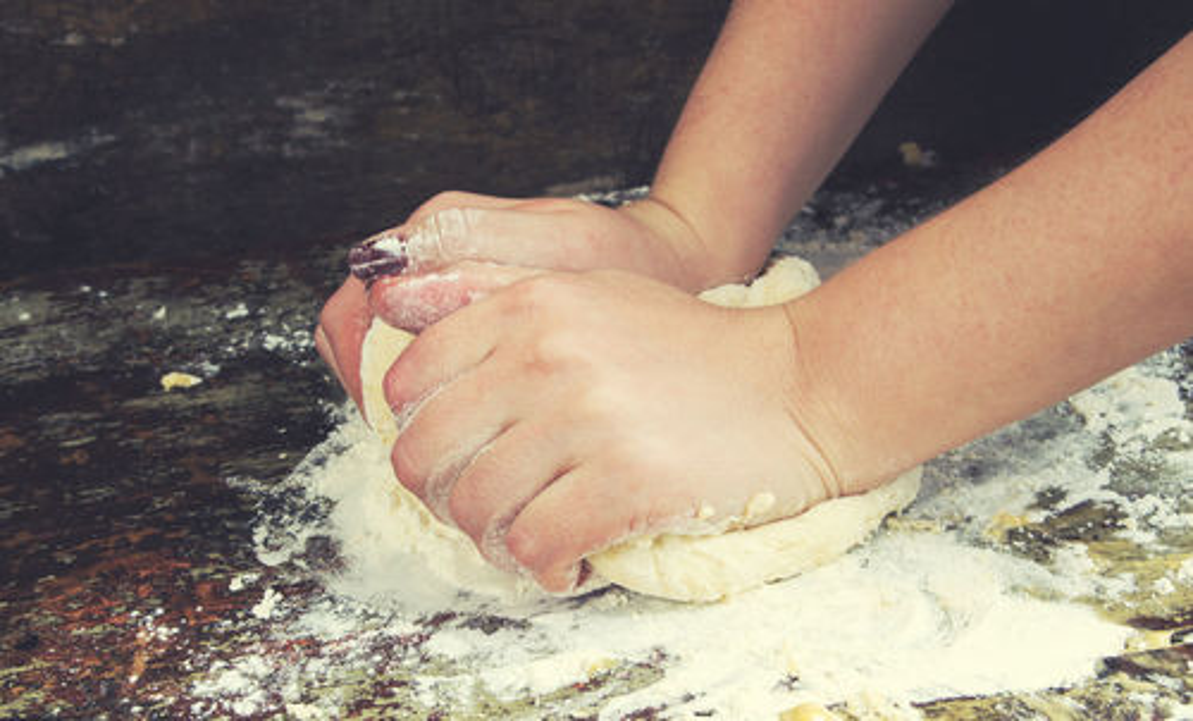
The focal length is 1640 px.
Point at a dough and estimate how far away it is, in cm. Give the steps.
Location: (685, 550)
Opposite edges: (366, 416), (872, 531)
Apparent span = sqrt((872 - 366)^2 + (531 - 416)^2) = 519 px
True span: about 16.0 cm
Depth = focal length * true span / apparent span = 1640 * 16.0 / 519 = 50.6 cm
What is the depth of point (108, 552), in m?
0.54
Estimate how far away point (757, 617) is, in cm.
50.3
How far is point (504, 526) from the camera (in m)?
0.50
